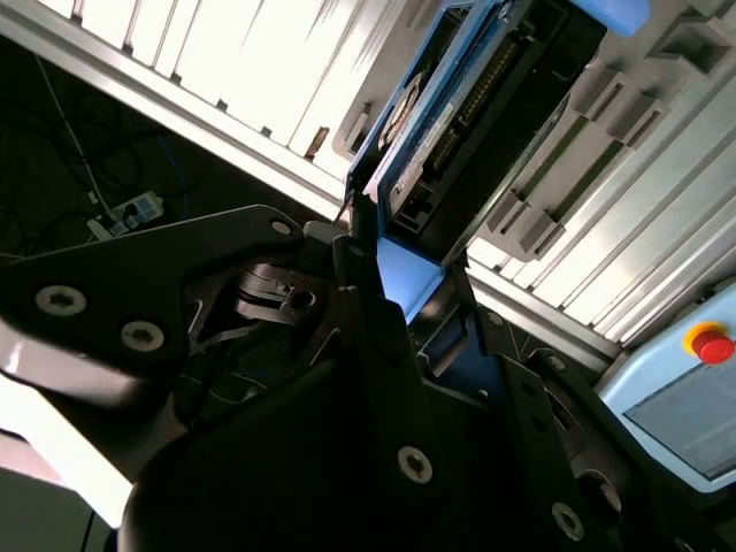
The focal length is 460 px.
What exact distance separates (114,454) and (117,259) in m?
0.033

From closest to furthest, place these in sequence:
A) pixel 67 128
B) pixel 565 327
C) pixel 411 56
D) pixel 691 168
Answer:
pixel 411 56 < pixel 691 168 < pixel 565 327 < pixel 67 128

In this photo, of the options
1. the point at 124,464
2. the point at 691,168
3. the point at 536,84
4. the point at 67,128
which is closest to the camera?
the point at 124,464

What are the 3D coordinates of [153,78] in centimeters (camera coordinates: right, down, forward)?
(-16.7, -15.3, 35.3)

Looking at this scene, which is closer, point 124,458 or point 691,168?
point 124,458

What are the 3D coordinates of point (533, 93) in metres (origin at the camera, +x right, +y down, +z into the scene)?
(0.045, -0.048, 0.121)

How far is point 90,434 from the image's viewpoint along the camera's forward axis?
6.2 centimetres

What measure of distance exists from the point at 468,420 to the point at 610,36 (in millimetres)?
343

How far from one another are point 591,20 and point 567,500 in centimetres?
11.1

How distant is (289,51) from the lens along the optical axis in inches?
13.47

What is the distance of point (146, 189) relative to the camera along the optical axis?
4.165ft

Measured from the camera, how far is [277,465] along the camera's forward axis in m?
0.063

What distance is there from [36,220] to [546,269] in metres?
1.454

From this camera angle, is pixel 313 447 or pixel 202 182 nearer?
pixel 313 447

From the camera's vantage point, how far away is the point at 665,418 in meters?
0.458

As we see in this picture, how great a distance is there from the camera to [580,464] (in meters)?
0.101

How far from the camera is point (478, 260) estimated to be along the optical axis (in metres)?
0.421

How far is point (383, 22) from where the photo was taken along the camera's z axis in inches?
12.99

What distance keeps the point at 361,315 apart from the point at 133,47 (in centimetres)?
35.9

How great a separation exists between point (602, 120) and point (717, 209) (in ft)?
0.467

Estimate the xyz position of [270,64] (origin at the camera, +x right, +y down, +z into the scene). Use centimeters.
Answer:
(-7.3, -16.0, 34.7)

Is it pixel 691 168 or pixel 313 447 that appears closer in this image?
pixel 313 447

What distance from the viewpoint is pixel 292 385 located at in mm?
77
